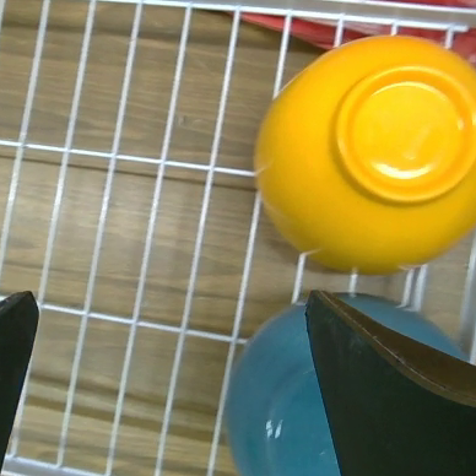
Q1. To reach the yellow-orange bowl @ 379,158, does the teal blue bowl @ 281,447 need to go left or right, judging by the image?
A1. Right.

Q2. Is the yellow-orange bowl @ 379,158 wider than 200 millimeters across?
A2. No.

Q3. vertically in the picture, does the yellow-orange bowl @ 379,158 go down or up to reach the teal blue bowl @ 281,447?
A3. Down.

